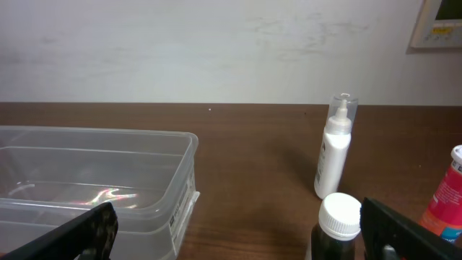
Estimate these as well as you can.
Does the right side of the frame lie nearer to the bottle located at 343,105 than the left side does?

yes

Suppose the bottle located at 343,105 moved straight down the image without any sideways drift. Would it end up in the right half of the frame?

yes

